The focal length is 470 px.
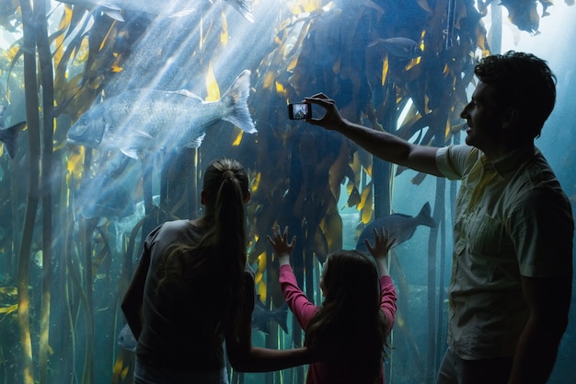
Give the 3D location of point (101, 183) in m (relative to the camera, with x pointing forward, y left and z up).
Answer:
(4.39, 1.72, 0.08)

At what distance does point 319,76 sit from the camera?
13.6 feet

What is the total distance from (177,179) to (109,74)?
109 centimetres

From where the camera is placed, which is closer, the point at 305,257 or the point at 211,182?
the point at 211,182

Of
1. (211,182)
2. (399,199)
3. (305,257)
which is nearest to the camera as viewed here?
(211,182)

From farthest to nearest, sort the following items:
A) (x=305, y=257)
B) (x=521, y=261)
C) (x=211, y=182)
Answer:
(x=305, y=257) → (x=211, y=182) → (x=521, y=261)

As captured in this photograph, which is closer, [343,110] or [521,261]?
[521,261]

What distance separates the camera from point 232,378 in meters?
4.16

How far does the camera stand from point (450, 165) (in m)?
2.06

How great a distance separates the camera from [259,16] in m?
4.13

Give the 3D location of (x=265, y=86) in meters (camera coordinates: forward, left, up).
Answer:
(4.21, 0.20, 0.94)

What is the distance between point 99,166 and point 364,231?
2.51 m

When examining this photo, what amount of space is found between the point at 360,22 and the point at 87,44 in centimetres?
252

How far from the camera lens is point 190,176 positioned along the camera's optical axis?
4.06 meters

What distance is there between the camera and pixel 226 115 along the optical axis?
3.22 metres

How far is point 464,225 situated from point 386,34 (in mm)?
3024

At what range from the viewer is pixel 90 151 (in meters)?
4.35

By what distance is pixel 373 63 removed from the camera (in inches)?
169

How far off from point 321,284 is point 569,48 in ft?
33.7

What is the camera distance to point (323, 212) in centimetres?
409

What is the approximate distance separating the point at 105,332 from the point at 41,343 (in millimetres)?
1602

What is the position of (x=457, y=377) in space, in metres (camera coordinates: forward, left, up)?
(1.75, -0.63, -0.68)
